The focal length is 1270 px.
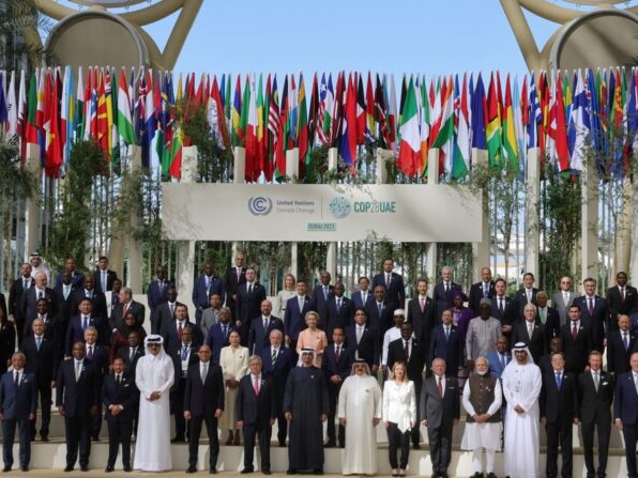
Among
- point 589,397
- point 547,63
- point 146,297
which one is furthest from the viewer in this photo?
point 547,63

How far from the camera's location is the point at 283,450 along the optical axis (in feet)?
48.4

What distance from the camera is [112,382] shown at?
14.6m

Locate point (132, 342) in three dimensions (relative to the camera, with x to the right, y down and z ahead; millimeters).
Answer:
(-2197, 1221, 14923)

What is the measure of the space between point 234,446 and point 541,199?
9.32 m

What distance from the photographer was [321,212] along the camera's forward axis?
70.3 feet

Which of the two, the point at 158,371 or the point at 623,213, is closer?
the point at 158,371

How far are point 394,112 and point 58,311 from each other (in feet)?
28.5

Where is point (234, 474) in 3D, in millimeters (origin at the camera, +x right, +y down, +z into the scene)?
(-953, 2671, 14387)

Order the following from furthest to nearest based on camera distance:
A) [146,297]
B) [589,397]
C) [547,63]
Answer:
[547,63] > [146,297] > [589,397]

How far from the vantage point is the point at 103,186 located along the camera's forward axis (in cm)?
2223

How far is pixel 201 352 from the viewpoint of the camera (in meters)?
14.6

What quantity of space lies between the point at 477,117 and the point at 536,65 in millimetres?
8952

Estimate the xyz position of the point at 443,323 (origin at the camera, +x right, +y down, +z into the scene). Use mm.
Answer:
(1513, 1026, 15377)

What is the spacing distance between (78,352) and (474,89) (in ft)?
34.8

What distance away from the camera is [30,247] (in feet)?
71.5

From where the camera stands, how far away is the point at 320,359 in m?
15.3

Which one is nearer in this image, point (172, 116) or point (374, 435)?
point (374, 435)

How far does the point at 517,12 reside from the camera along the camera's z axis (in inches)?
1235

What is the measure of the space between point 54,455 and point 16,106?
9910mm

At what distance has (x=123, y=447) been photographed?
14509mm

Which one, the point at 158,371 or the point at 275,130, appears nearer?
the point at 158,371

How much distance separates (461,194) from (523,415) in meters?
7.81
